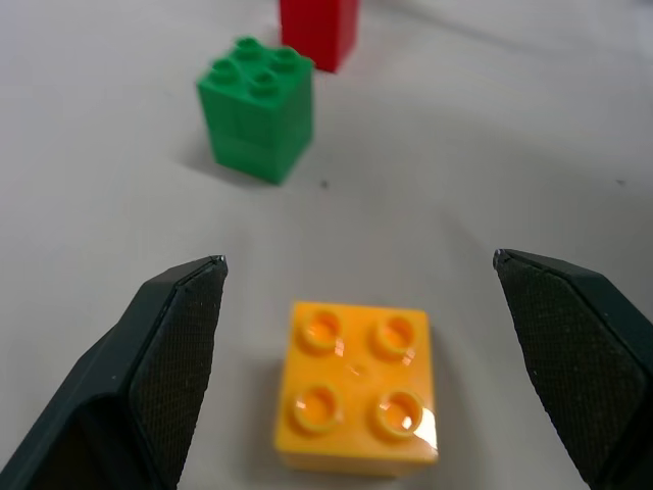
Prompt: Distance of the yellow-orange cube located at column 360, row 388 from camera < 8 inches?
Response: Yes

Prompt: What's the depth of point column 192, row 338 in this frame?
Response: In this image, the depth of point column 192, row 338 is roughly 80 millimetres.

